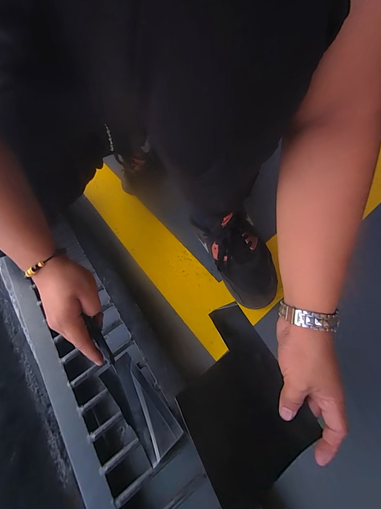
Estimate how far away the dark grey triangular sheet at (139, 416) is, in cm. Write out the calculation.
Edge pixels: (116, 360), (170, 452)
Real span ≈ 16.4 cm
Span in the image = √((170 − 116)² + (452 − 360)²) = 107 px
Focal length ≈ 240 px
Depth = focal length × real span / span in the image = 240 × 16.4 / 107 = 36.8 cm
